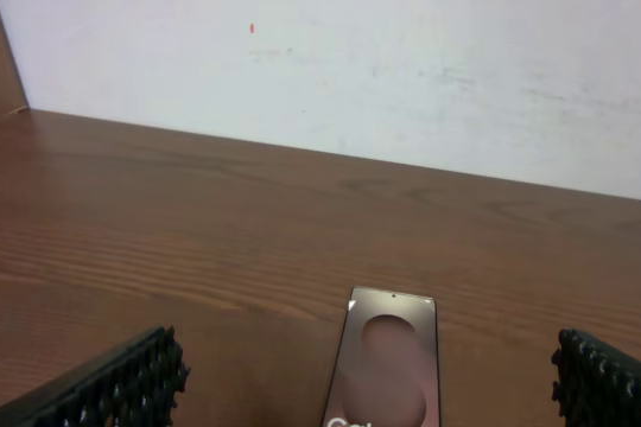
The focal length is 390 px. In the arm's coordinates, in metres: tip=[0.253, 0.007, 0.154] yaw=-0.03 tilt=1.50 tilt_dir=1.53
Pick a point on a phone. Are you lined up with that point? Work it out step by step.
Phone: at (385, 381)
Going straight down, the gripper lands: below the image
Gap right in the image: about 0.032 m
Gap up in the image: about 0.111 m
Image right, in the arm's axes = (cos(yaw), sin(yaw)) = (cos(-0.03), sin(-0.03)) = (1.000, -0.030)
Image up, in the arm's axes = (-sin(yaw), cos(yaw)) = (0.030, 1.000)
Move = gap right * image right + gap up * image up = 0.032 * (1.000, -0.030) + 0.111 * (0.030, 1.000) = (0.035, 0.110) m
Target = tip + move = (0.253, 0.007) + (0.035, 0.110) = (0.288, 0.117) m
Distance to move = sqrt(0.035^2 + 0.110^2) = 0.115 m
Lined up (within 0.02 m)? 0.115 >= 0.02, so no
